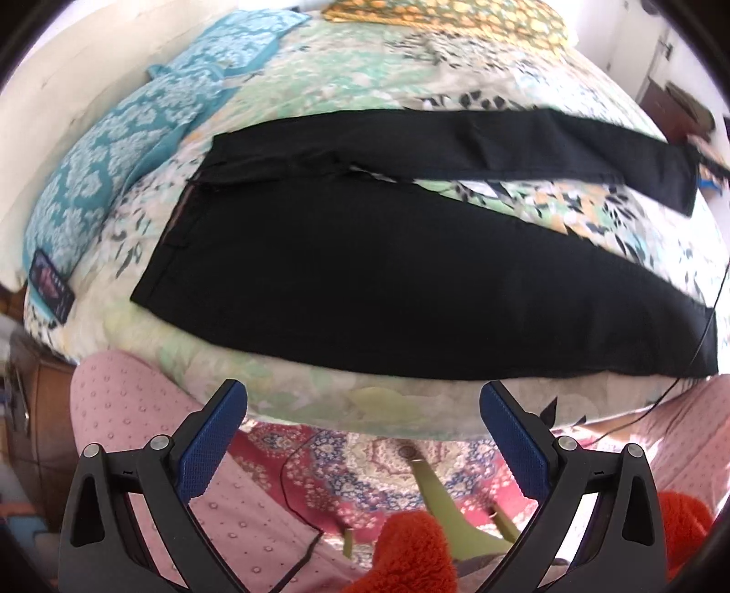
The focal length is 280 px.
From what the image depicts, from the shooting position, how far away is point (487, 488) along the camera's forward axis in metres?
0.54

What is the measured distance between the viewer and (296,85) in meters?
0.48

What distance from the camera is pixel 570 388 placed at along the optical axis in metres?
0.21

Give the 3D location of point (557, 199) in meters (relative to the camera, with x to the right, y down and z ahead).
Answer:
(0.280, -0.147, 0.309)

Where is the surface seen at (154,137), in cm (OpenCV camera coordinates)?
(-45.7, -36.3, 41.4)

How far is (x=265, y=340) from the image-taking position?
0.26 metres

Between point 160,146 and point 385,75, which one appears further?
point 385,75

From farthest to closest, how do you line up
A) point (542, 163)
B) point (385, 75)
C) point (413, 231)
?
point (385, 75) > point (542, 163) > point (413, 231)

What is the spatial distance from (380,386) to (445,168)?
28.9cm

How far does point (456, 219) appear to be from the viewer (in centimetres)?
29.2

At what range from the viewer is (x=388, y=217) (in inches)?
11.75

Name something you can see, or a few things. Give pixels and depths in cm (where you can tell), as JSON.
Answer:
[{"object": "black pants", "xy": [365, 283], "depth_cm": 27.0}, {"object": "thin black cable", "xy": [712, 314]}, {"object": "teal pillows", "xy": [114, 151]}]

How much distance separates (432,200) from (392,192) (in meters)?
0.05

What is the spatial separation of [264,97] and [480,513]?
1.12 meters

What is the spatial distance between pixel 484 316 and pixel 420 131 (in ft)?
1.00

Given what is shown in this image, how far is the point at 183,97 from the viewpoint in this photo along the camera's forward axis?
1.471ft

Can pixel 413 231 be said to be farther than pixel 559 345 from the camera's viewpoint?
Yes

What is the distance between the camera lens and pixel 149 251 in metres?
0.34
